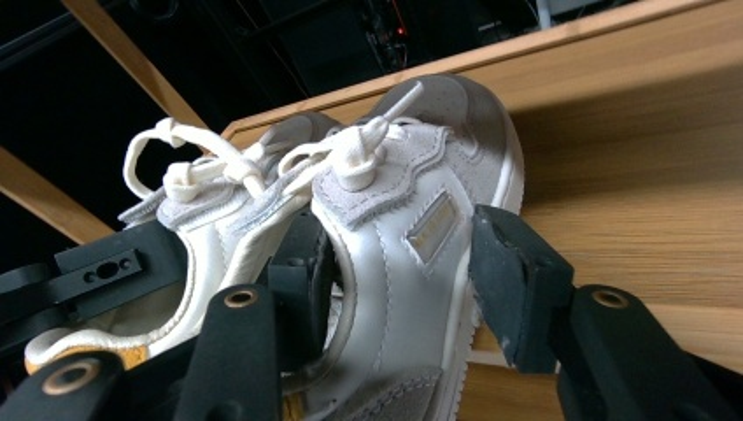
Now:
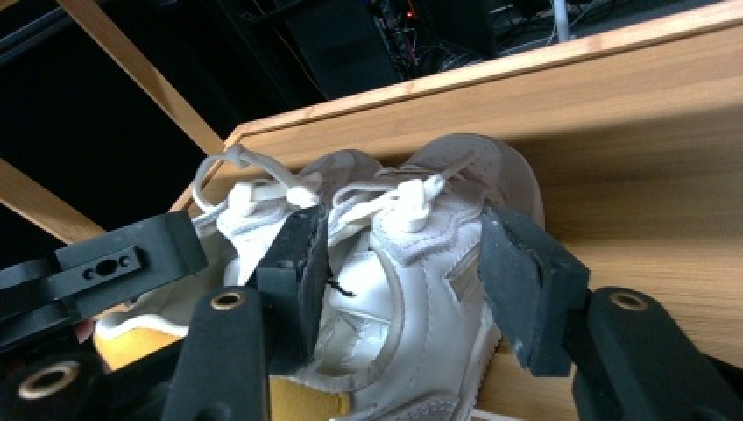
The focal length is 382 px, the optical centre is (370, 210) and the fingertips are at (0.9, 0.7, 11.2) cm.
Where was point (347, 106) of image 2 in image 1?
[339, 97]
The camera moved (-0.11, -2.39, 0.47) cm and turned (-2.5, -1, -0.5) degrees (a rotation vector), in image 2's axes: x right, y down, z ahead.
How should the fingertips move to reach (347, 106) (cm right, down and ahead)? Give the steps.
Same point in image 1: (339, 97)
Lens distortion: small
With the camera's turn undone = (339, 97) rotated by (2.5, 1, 0.5) degrees = (346, 79)
Disparity in y = 79 - 106 = -27 px
Pixels from centre = 79 - 210 = -131 px
Depth = (focal length * move down - pixels from centre * move ahead) / disparity = (382 * (-2.39) - (-131) * 0.47) / (-27) = (-912.98 - (-61.57)) / (-27) = -851.41 / (-27) = 31.5 cm
Right of the camera = (x - centre x) * depth / focal length = (347 - 370) * 31.5 / 382 = -1.9 cm
Down from the camera = (y - centre y) * depth / focal length = (106 - 210) * 31.5 / 382 = -8.6 cm
Offset = (right, down, depth) - fingertips = (-1.9, -8.6, 31.5) - (0.9, 0.7, 11.2) = (-2.8, -9.3, 20.3) cm
Between the fingers? no
